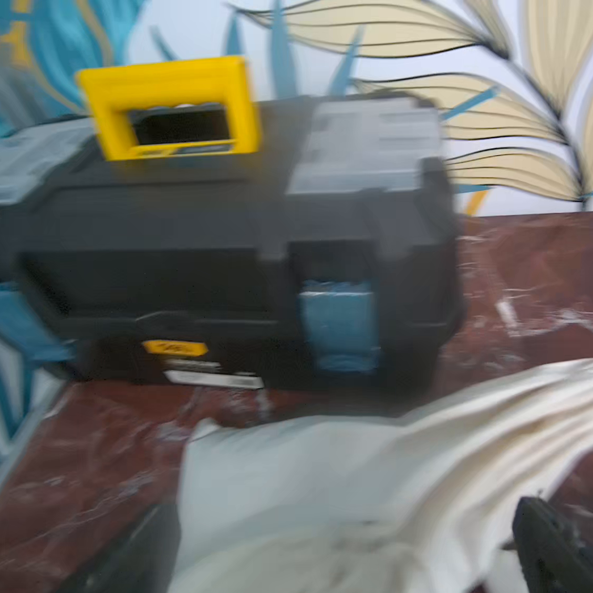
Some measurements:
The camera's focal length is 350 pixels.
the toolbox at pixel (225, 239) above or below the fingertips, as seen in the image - above
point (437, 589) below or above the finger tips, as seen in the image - below
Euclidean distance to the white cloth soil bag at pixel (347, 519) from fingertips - 4 inches
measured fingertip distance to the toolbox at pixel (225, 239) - 6 inches
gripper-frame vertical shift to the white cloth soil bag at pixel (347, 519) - 3 inches down
